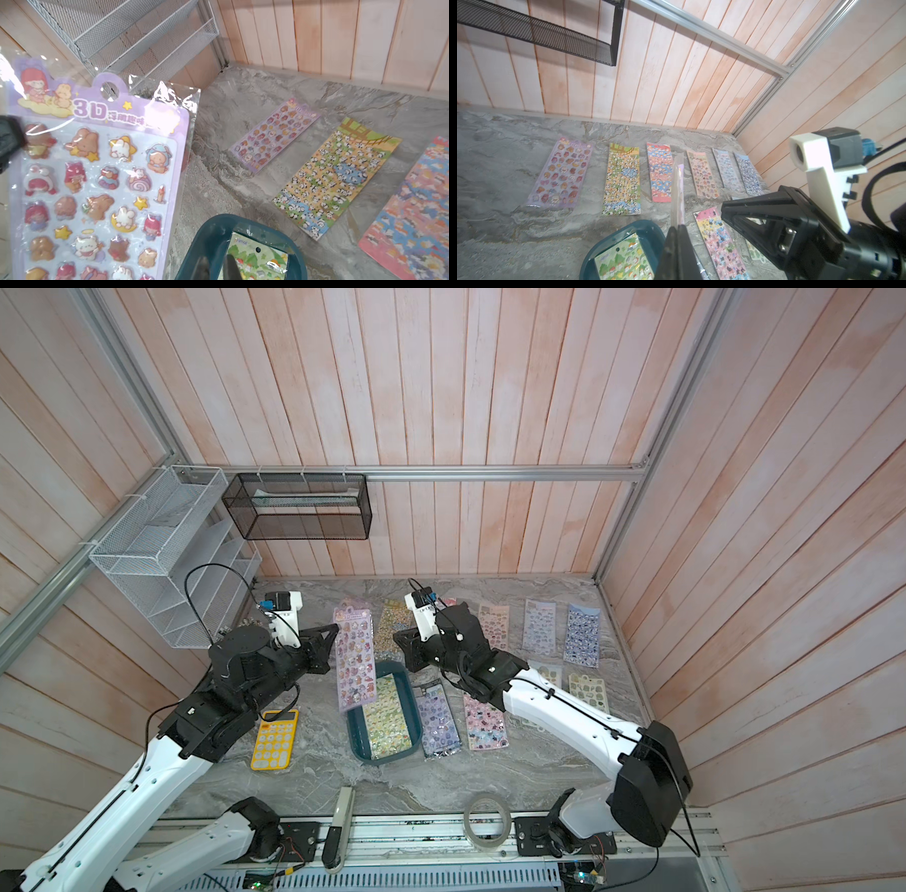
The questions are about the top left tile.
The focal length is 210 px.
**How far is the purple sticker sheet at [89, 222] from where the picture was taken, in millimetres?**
132 mm.

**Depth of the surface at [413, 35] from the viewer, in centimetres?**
41.5 cm.

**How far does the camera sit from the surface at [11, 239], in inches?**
4.9 in.

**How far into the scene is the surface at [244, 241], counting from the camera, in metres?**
0.361 m.

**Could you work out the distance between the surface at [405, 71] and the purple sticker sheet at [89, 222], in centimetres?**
59.3 cm.

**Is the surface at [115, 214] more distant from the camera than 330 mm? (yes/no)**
No.

